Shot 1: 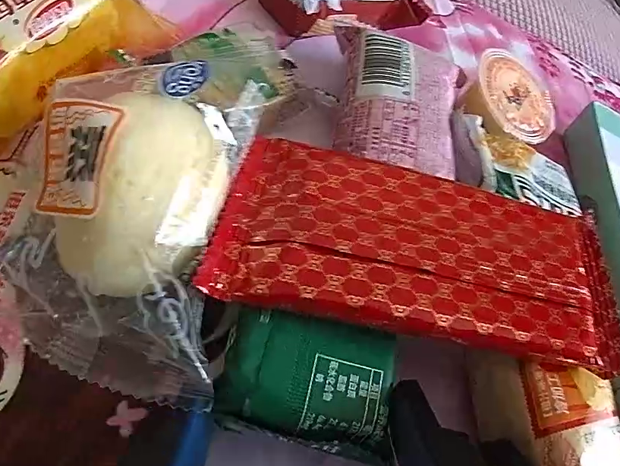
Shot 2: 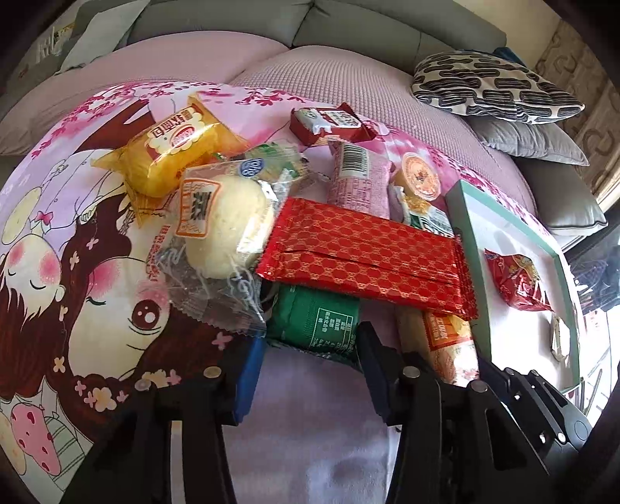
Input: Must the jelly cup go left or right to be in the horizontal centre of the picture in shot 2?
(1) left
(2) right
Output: 1
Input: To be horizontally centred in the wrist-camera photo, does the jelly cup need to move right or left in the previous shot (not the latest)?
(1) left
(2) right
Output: 1
